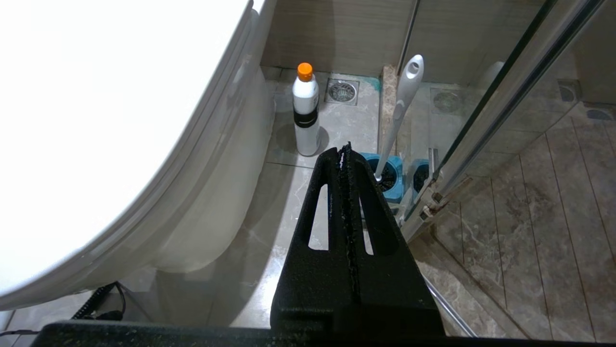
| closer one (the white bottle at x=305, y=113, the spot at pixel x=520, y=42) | the spot at pixel x=520, y=42 |
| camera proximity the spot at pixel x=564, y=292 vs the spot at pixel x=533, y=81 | the spot at pixel x=533, y=81 |
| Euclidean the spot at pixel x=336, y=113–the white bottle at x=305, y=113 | 0.240 m |
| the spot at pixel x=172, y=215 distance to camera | 0.382 m |
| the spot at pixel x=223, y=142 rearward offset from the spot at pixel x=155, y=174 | 0.140 m |
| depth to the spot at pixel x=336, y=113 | 0.901 m |
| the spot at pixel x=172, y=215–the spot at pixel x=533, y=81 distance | 0.391 m |
